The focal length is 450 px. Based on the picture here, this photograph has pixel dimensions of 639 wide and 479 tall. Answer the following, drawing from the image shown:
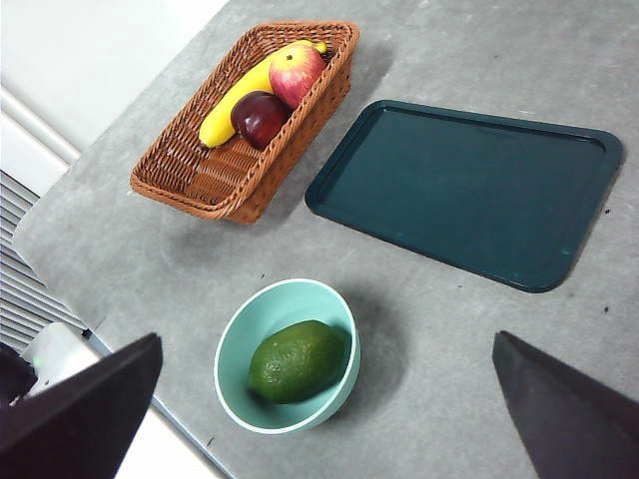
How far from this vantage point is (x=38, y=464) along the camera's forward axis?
0.256ft

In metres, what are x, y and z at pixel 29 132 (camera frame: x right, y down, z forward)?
(-0.718, -0.256, 1.089)

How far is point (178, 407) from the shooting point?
417 mm

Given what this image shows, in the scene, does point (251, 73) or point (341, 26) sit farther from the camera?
point (251, 73)

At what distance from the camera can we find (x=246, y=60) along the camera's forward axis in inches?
24.59

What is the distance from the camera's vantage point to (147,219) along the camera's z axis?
23.25 inches

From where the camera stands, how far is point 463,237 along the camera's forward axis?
0.39 m

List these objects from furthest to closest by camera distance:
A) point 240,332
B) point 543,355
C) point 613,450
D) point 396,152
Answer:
1. point 396,152
2. point 240,332
3. point 543,355
4. point 613,450

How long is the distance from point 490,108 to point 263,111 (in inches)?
9.64

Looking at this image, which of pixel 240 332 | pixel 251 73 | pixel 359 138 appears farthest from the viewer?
pixel 251 73

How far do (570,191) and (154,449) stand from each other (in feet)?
1.39

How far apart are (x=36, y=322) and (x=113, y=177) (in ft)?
3.13

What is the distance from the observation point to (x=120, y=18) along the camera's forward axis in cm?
96.5

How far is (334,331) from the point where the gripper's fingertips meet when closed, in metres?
0.25

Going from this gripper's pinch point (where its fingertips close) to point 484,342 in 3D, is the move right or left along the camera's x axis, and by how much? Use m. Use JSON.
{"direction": "right", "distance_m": 0.118}

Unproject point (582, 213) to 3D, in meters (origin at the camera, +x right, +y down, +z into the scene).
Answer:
(0.202, -0.020, 0.358)

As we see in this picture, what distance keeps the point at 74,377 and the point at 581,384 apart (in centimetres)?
10.4

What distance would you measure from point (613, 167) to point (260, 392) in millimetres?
337

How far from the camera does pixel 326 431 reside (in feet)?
1.16

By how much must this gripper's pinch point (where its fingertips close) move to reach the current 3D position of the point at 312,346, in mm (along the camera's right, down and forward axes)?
(-13, 54, 224)

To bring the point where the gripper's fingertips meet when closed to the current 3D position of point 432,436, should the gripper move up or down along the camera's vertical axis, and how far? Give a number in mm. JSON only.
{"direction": "down", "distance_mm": 112}

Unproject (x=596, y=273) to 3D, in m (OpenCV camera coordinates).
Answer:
(0.200, 0.027, 0.337)

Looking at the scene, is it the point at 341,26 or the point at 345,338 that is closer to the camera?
the point at 345,338

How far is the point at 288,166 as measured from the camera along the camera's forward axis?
0.52 metres

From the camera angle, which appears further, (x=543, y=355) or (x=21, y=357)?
(x=21, y=357)

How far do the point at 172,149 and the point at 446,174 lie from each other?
346mm

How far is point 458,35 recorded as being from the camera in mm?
543
